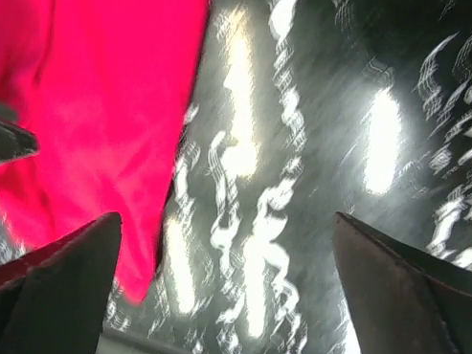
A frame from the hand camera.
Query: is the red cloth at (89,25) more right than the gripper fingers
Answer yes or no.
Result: No
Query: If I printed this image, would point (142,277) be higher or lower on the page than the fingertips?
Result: Lower
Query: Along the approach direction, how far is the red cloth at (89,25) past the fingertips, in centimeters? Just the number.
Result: 16.4
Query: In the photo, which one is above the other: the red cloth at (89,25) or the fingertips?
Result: The red cloth at (89,25)
